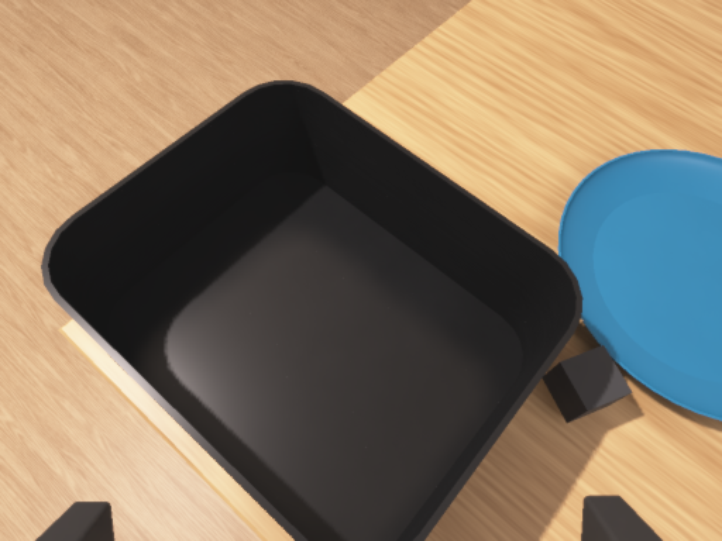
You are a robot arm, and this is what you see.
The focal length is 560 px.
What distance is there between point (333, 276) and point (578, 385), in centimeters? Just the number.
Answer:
16.3
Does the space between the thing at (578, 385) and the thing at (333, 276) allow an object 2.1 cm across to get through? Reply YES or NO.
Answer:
NO
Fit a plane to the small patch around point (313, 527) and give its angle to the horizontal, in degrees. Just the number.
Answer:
0
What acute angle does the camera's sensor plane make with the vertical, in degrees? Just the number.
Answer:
62
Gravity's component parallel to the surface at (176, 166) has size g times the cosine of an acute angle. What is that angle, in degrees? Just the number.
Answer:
0
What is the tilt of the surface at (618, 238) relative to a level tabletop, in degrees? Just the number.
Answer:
0
